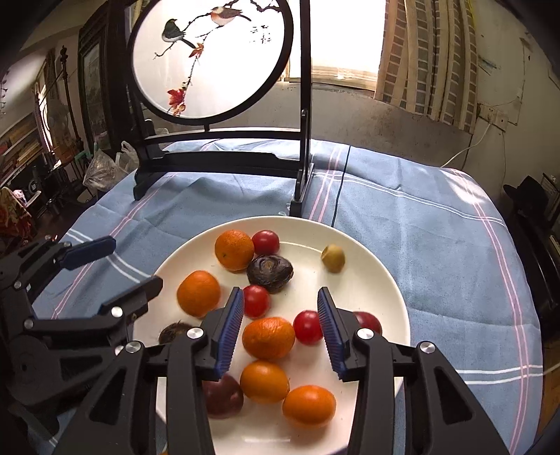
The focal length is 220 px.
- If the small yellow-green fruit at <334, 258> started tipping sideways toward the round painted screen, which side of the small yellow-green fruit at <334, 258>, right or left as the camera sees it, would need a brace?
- Left
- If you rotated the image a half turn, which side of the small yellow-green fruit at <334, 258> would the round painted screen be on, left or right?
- Right
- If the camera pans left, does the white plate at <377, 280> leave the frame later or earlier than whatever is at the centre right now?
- Earlier
